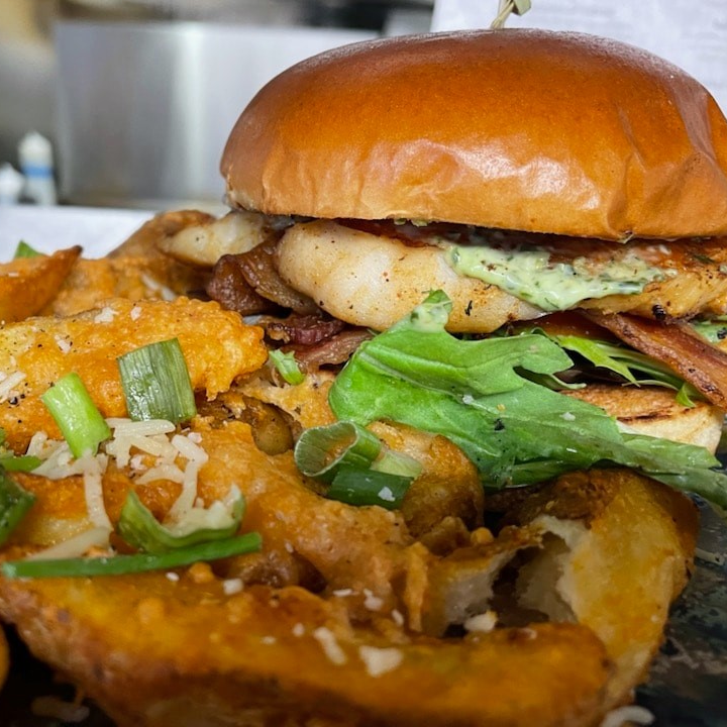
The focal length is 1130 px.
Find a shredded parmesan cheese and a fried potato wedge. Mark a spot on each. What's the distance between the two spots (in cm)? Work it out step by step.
Shredded parmesan cheese: at (75, 545), depth: about 16.4 cm
Fried potato wedge: at (266, 512), depth: about 17.6 cm
Difference in the image plane: about 2.8 cm
Depth difference = 17.6 - 16.4 = 1.2 cm
Distance = sqrt(difference in the image plane^2 + depth difference^2) = sqrt(2.8^2 + 1.2^2) = 3.0 cm
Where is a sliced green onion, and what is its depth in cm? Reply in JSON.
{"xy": [134, 559], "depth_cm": 16.2}
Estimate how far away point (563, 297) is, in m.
0.202
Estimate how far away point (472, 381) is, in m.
0.202
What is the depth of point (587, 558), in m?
0.172
